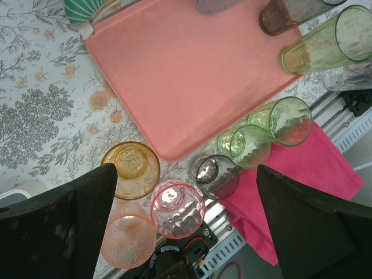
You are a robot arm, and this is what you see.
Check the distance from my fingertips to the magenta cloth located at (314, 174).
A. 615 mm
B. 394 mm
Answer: B
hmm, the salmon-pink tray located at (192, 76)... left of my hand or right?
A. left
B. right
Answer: B
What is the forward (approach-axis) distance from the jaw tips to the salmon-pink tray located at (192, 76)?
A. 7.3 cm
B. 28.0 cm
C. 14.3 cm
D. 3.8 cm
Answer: B
